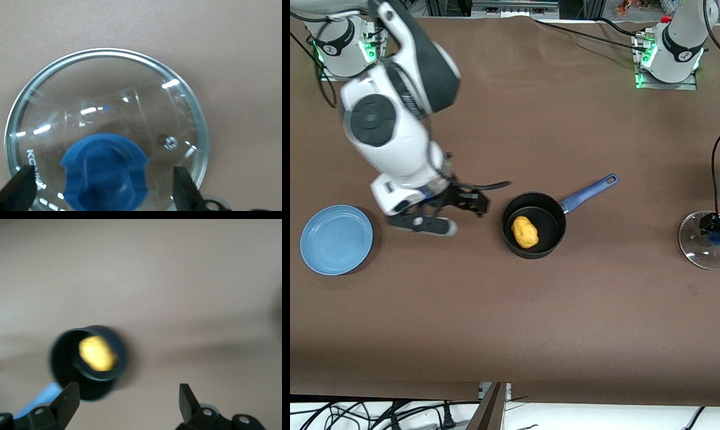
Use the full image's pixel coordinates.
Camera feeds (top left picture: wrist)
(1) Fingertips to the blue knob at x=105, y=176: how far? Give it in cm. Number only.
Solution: 0.4
